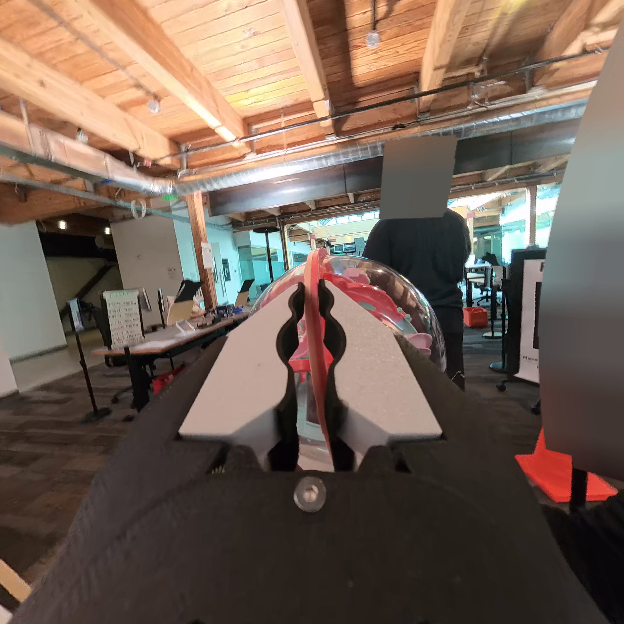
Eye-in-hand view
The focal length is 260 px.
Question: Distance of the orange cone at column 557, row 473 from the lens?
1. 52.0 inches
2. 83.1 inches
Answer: 1. 52.0 inches

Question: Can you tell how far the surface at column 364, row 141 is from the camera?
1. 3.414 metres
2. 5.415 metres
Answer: 1. 3.414 metres

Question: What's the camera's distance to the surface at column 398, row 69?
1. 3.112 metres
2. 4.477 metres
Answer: 1. 3.112 metres

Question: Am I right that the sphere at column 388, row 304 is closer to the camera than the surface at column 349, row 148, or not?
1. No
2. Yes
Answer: 2. Yes

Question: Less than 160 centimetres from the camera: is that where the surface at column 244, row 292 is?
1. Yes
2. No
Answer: 2. No

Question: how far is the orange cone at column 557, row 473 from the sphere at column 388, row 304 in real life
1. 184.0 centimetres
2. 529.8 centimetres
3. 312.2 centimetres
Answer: 1. 184.0 centimetres

